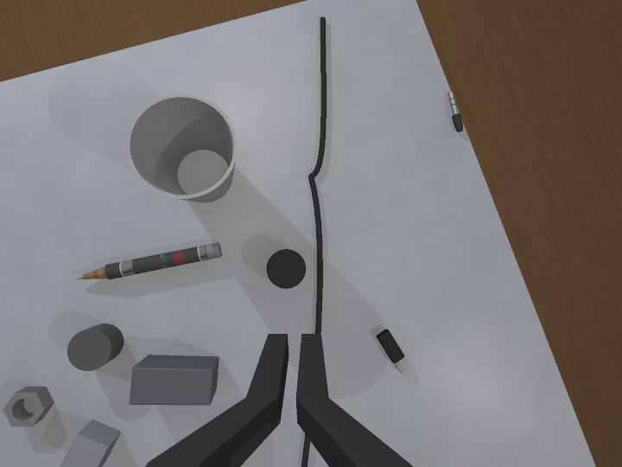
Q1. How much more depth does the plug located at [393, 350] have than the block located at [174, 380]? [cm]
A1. With the block located at [174, 380] set to zero depth, the plug located at [393, 350] sits at 6.4 cm.

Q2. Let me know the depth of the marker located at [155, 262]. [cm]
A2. The marker located at [155, 262] appears at a camera distance of 37.0 cm.

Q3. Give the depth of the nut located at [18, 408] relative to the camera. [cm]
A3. The camera depth at the nut located at [18, 408] is 35.2 cm.

